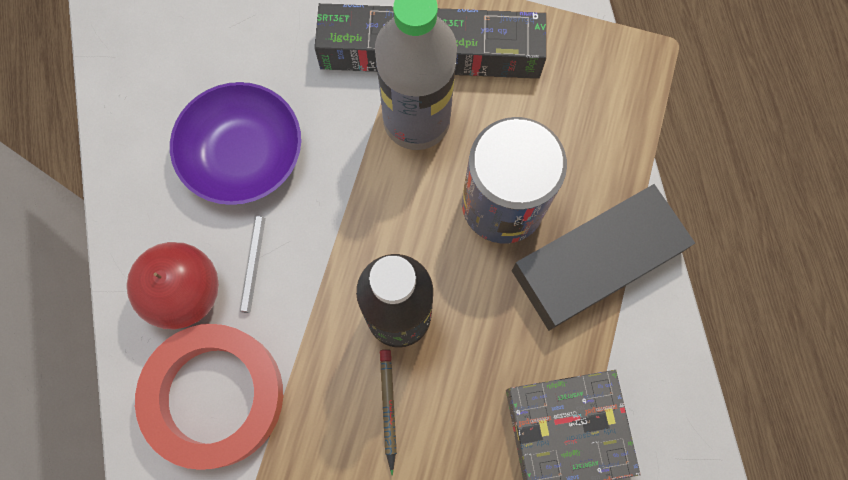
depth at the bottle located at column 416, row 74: 54.2 centimetres
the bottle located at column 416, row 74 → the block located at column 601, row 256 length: 21.6 centimetres
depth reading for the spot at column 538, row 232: 65.4 centimetres
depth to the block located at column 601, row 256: 61.5 centimetres
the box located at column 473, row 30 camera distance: 66.0 centimetres
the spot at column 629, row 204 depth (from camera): 62.7 centimetres
